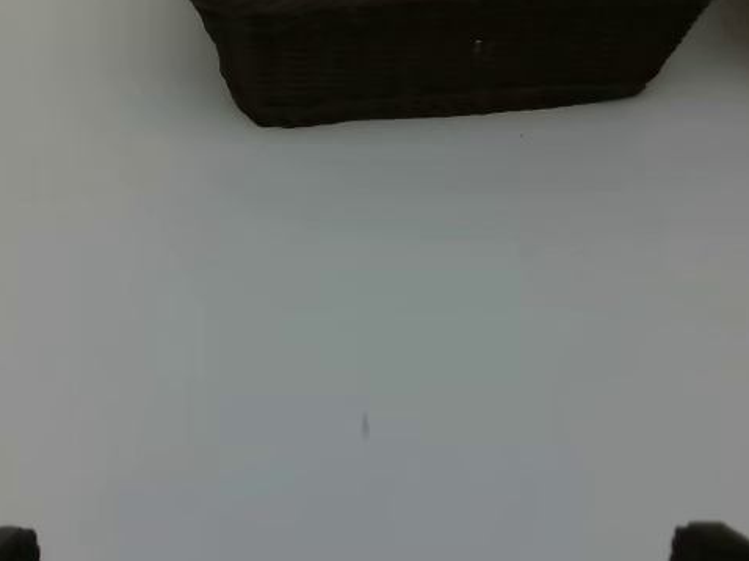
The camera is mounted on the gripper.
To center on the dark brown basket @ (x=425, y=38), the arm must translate right.
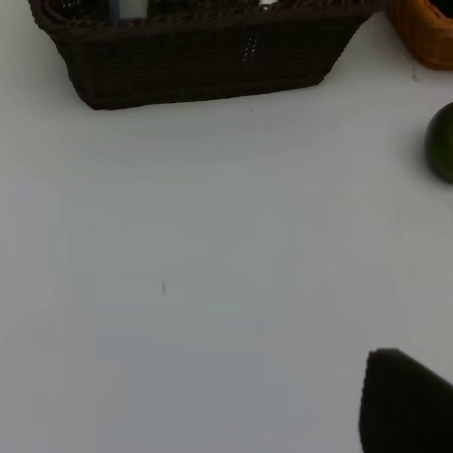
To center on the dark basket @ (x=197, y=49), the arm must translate right.
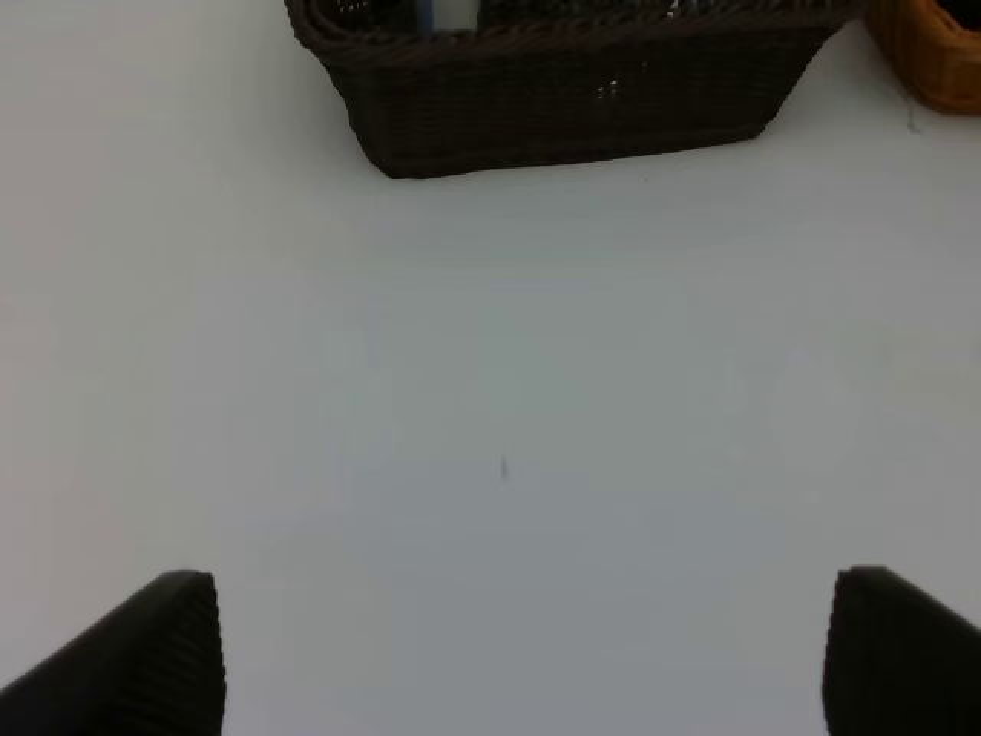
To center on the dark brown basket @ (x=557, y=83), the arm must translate right.
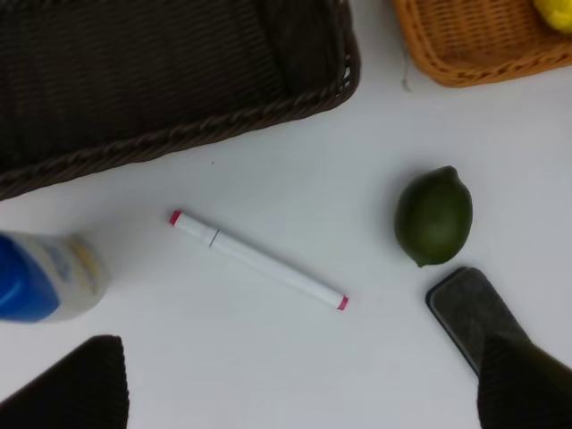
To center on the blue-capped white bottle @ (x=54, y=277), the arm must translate left.
